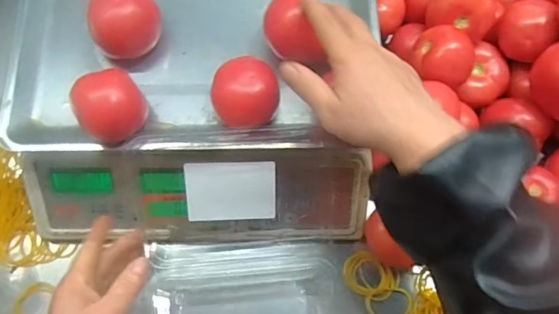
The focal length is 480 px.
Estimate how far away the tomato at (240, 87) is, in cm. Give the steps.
Edge pixels: (244, 56), (244, 127)
Real size ≈ 6.2 cm
Size in pixels = 127 − 56 = 71 px
Distance = focal length × real size / size in pixels = 480 × 6.2 / 71 = 41.9 cm
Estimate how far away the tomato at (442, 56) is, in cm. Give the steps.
Edge pixels: (408, 56), (475, 56)
Real size ≈ 6.7 cm
Size in pixels = 475 − 408 = 67 px
Distance = focal length × real size / size in pixels = 480 × 6.7 / 67 = 48.0 cm
